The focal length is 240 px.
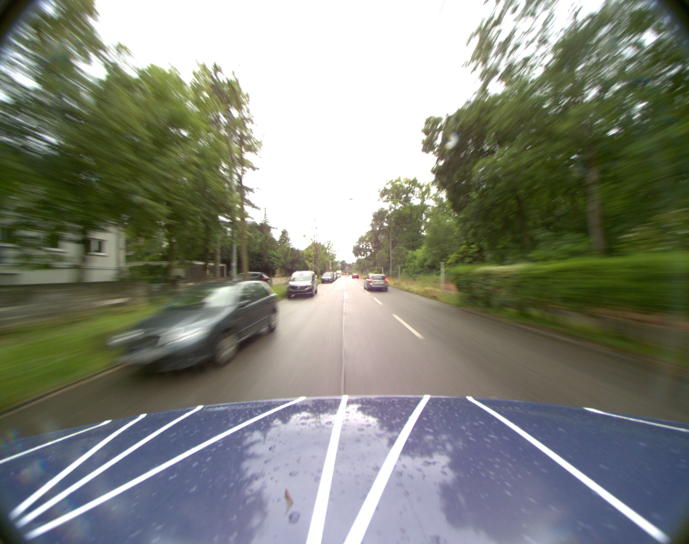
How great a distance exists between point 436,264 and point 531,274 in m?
24.6

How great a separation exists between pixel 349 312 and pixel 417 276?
3077 cm

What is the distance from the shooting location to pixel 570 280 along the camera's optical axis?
531cm

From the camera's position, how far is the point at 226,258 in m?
25.4

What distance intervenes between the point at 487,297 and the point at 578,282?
359 cm

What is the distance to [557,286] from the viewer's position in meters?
5.68

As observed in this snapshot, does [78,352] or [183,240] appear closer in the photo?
[78,352]

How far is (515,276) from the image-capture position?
276 inches

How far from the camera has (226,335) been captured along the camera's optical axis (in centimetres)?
427

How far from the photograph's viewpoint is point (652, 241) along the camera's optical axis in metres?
8.71

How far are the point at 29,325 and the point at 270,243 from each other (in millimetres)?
22398

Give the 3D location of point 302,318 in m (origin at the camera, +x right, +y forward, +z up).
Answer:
(-1.63, 9.08, -1.66)

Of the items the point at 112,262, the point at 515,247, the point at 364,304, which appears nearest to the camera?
the point at 364,304

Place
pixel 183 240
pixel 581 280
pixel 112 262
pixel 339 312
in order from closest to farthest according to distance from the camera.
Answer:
pixel 581 280, pixel 339 312, pixel 183 240, pixel 112 262

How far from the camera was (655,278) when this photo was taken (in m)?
3.90

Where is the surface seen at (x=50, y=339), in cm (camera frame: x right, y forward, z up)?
(-571, 468, -124)

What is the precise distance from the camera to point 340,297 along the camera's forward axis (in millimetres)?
16325

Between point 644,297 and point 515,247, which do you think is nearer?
point 644,297

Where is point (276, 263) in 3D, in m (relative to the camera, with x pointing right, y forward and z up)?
(-7.82, 27.23, 1.31)

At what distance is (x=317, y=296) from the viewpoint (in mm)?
17632

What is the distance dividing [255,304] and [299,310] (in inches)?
221

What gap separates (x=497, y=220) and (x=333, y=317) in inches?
773
